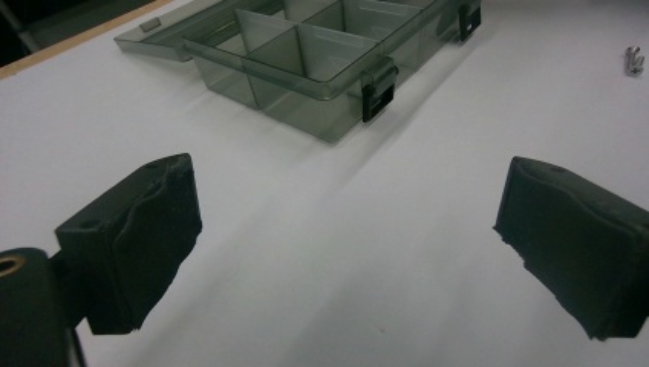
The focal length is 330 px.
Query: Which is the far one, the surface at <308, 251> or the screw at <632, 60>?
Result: The screw at <632, 60>.
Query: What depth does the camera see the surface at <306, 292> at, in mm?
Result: 136mm.
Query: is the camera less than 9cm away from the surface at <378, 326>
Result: No.
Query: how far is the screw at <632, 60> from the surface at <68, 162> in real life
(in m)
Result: 0.370m.
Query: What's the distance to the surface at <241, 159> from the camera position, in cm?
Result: 19.6cm.
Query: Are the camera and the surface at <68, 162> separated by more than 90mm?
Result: Yes.
